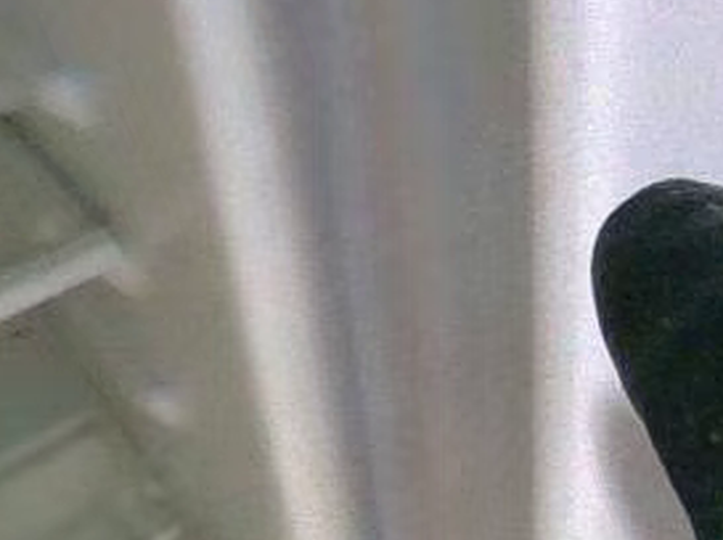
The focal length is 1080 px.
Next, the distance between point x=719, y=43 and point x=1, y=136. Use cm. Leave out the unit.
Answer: 27.8
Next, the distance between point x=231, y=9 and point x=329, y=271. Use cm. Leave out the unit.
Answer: 7.0
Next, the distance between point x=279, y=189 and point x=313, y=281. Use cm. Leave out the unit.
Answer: 2.7
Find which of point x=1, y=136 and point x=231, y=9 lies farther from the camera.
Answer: point x=1, y=136
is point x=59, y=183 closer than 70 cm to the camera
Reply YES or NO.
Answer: YES
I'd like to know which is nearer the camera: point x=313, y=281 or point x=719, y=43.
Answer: point x=719, y=43
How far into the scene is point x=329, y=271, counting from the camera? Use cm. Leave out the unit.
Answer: 26.4
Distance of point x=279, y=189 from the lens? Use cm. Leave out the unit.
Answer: 25.5
